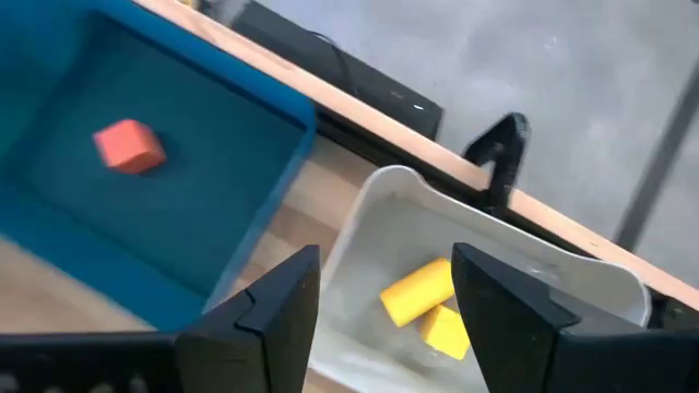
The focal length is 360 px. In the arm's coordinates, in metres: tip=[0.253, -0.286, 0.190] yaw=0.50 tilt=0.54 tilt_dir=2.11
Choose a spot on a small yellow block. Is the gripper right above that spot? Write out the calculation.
Small yellow block: at (442, 331)
Where the gripper would land: (374, 259)
Gap right in the image ≈ 0.051 m
Gap up in the image ≈ -0.054 m
Image right, in the arm's axes = (cos(yaw), sin(yaw)) = (cos(0.50), sin(0.50)) = (0.878, 0.479)
Image up, in the arm's axes = (-sin(yaw), cos(yaw)) = (-0.479, 0.878)
Move = gap right · image right + gap up · image up = 0.051 · (0.878, 0.479) + (-0.054) · (-0.479, 0.878) = (0.071, -0.023) m
Target = tip + move = (0.253, -0.286) + (0.071, -0.023) = (0.324, -0.309) m
Distance to move = √(0.071² + (-0.023)²) = 0.075 m
Lined up (within 0.02 m)? 0.075 ≥ 0.02, so no
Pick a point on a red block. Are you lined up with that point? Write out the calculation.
Red block: at (132, 153)
Where the gripper would land: (374, 259)
Gap right in the image ≈ -0.193 m
Gap up in the image ≈ 0.081 m
Image right, in the arm's axes = (cos(yaw), sin(yaw)) = (cos(0.50), sin(0.50)) = (0.878, 0.479)
Image up, in the arm's axes = (-sin(yaw), cos(yaw)) = (-0.479, 0.878)
Move = gap right · image right + gap up · image up = -0.193 · (0.878, 0.479) + 0.081 · (-0.479, 0.878) = (-0.208, -0.021) m
Target = tip + move = (0.253, -0.286) + (-0.208, -0.021) = (0.045, -0.307) m
Distance to move = √((-0.208)² + (-0.021)²) = 0.209 m
Lined up (within 0.02 m)? 0.209 ≥ 0.02, so no
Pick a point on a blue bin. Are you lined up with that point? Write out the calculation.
Blue bin: at (151, 234)
Where the gripper would land: (374, 259)
Gap right in the image ≈ -0.193 m
Gap up in the image ≈ 0.020 m
Image right, in the arm's axes = (cos(yaw), sin(yaw)) = (cos(0.50), sin(0.50)) = (0.878, 0.479)
Image up, in the arm's axes = (-sin(yaw), cos(yaw)) = (-0.479, 0.878)
Move = gap right · image right + gap up · image up = -0.193 · (0.878, 0.479) + 0.020 · (-0.479, 0.878) = (-0.179, -0.075) m
Target = tip + move = (0.253, -0.286) + (-0.179, -0.075) = (0.074, -0.361) m
Distance to move = √((-0.179)² + (-0.075)²) = 0.194 m
Lined up (within 0.02 m)? 0.194 ≥ 0.02, so no
